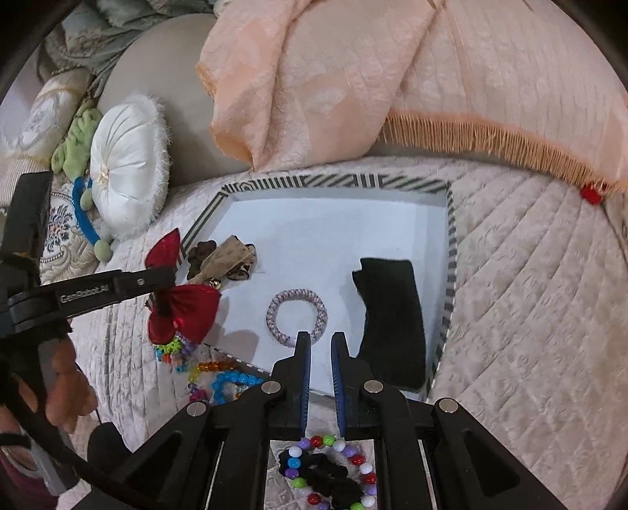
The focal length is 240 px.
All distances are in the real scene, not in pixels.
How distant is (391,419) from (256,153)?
44.3cm

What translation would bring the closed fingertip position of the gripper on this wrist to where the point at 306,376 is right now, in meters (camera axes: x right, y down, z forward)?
(-0.005, 0.001, -0.041)

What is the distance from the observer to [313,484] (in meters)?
0.13

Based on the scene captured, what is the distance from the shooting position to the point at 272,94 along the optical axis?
0.962ft

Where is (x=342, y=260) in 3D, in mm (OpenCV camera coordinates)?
(27, -18, 243)

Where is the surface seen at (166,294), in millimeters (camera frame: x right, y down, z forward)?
(-122, 13, 171)

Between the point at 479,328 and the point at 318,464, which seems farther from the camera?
the point at 479,328

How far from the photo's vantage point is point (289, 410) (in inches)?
2.80

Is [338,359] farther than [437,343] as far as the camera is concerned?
No

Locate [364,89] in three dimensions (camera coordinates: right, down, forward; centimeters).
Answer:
(6.2, -23.9, 23.4)

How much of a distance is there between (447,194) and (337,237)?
0.428 ft

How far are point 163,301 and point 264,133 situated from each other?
31.2cm

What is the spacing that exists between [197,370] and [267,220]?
20.7 centimetres

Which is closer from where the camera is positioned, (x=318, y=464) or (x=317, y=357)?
(x=318, y=464)

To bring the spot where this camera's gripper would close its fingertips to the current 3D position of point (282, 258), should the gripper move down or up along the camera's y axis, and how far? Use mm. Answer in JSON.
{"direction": "up", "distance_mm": 58}

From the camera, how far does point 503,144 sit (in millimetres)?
218

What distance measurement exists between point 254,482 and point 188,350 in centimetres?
23.7

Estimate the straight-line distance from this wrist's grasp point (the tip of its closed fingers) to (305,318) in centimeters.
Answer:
9.1

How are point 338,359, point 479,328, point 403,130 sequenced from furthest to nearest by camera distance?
1. point 403,130
2. point 479,328
3. point 338,359

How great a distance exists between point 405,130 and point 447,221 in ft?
0.52

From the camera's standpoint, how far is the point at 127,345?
0.931ft

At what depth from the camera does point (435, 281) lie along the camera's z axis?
19.9cm

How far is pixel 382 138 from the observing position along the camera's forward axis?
0.976 feet

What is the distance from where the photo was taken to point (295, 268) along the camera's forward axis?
0.26 meters

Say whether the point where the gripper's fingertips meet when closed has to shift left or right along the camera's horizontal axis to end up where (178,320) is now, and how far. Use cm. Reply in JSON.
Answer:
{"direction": "left", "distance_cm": 10.9}

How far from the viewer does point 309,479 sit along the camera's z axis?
13.0 centimetres

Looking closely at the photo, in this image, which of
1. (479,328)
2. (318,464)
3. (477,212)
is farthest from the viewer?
(477,212)
